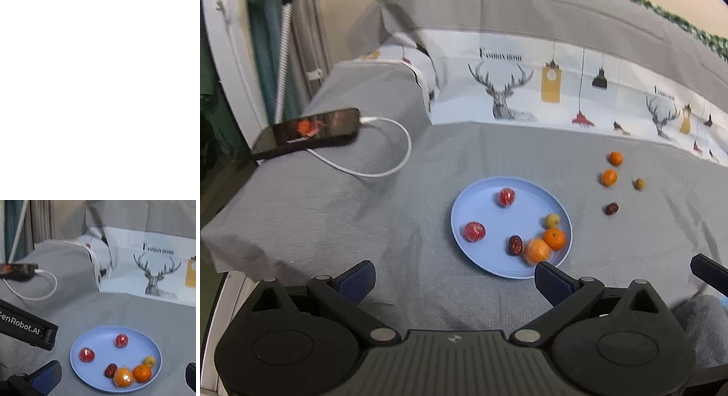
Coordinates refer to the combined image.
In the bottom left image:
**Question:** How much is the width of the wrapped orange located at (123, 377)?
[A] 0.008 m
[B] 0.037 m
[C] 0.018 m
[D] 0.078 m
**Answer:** B

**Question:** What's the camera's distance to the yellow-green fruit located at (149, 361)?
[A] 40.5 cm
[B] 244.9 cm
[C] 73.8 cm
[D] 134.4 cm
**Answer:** A

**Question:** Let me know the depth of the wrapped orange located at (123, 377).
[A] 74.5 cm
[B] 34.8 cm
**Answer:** B

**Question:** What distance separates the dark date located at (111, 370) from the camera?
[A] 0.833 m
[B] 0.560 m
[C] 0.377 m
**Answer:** C

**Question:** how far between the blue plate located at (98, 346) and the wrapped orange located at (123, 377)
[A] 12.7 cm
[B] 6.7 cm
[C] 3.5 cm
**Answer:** A

